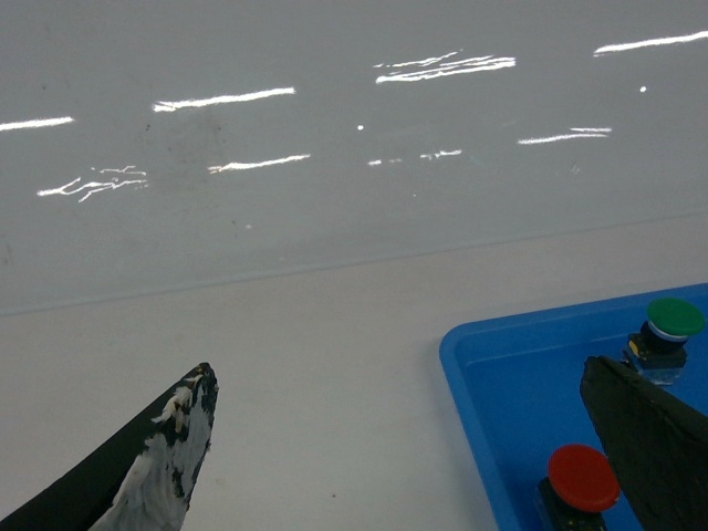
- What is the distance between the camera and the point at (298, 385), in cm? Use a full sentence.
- In camera coordinates, the point at (298, 385) has a depth of 42 centimetres.
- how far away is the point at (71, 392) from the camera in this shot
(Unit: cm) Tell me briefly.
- The point at (71, 392) is at a depth of 44 centimetres.
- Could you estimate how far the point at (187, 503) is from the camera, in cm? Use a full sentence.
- The point at (187, 503) lies at roughly 9 centimetres from the camera.
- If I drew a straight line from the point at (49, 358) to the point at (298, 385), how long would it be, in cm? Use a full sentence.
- The actual distance between the point at (49, 358) and the point at (298, 385) is close to 28 centimetres.
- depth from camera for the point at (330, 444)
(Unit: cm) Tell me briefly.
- The point at (330, 444) is at a depth of 37 centimetres.
